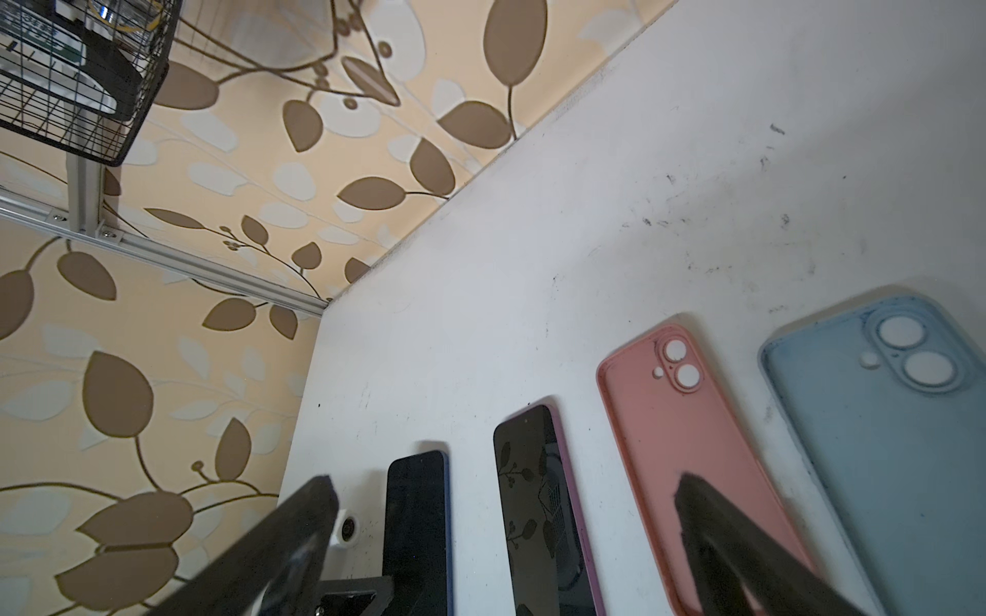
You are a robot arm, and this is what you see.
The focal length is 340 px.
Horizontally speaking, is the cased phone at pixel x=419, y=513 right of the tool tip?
no
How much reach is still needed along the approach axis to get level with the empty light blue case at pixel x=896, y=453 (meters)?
0.049
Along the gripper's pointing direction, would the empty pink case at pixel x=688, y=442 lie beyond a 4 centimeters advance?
yes
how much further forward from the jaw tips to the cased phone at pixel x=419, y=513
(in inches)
6.6
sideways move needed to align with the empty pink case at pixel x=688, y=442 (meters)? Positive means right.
0.114
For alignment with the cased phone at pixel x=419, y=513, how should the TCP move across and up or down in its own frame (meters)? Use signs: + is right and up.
-0.088, -0.260
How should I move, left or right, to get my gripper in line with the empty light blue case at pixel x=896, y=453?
right
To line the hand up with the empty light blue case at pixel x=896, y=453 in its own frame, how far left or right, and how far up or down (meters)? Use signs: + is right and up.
0.178, -0.039
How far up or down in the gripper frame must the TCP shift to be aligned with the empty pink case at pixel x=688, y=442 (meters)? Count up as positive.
-0.079
